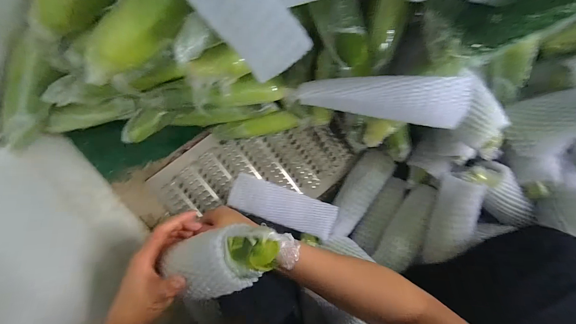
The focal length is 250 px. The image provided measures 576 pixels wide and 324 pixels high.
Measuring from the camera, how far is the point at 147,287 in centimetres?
28.2

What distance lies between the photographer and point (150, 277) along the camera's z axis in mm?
288

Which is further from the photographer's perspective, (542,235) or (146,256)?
(542,235)

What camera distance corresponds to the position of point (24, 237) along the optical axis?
0.335 metres

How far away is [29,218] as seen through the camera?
0.346m

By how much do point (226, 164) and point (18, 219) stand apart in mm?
302

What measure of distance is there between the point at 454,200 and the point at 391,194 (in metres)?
0.115

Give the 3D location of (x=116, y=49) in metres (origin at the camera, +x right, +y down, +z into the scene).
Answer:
(-0.182, -0.120, 0.270)

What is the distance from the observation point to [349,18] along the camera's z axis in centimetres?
34.2

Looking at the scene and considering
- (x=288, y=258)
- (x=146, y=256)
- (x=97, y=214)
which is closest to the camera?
(x=288, y=258)

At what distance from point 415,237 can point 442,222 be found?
53 mm

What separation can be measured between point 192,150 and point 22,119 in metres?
0.243

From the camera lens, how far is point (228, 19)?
0.759 ft

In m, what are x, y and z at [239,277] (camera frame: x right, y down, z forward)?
(-0.045, 0.106, 0.234)

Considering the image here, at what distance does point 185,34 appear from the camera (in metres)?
0.242

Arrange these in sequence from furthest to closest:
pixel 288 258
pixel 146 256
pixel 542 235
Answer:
pixel 542 235, pixel 146 256, pixel 288 258

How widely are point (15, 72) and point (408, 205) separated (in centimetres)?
66.1

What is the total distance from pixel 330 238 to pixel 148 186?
1.224 feet

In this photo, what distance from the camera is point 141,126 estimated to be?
0.393m

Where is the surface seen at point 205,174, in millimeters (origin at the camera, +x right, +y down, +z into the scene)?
(-167, 26, 514)

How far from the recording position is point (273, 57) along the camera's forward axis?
24.1 centimetres

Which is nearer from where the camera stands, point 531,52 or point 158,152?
point 531,52

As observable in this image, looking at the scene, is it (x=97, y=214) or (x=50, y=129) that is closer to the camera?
(x=50, y=129)
